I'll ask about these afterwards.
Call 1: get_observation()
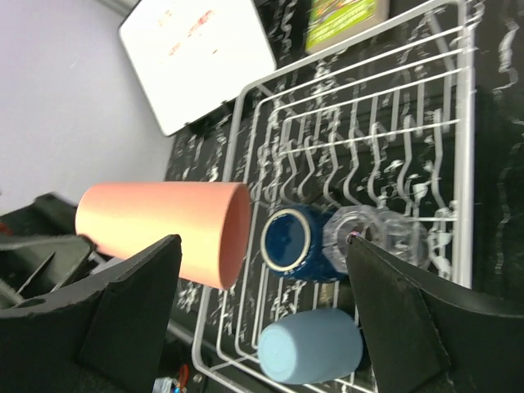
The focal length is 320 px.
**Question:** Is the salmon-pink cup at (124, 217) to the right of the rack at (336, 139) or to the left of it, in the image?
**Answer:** Left

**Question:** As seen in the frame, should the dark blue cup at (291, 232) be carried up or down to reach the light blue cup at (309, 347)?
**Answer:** Down

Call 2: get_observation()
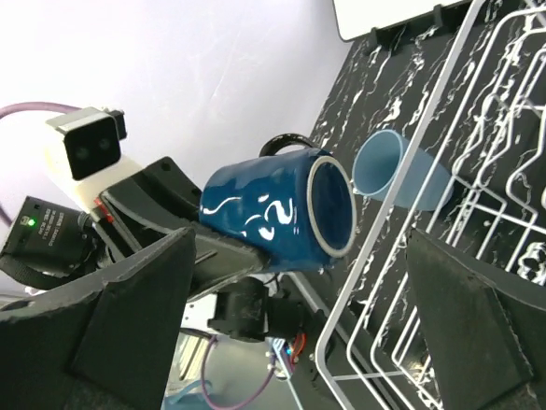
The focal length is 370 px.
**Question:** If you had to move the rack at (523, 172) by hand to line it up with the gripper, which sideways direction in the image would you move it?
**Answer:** Left

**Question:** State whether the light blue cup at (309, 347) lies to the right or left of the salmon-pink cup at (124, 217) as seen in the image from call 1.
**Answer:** Right

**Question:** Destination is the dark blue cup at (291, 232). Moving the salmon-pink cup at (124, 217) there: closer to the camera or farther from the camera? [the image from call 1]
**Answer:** Farther

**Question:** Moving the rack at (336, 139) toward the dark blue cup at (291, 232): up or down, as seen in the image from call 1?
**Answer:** Down

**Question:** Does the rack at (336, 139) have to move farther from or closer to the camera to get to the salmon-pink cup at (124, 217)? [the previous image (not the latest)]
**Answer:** Closer

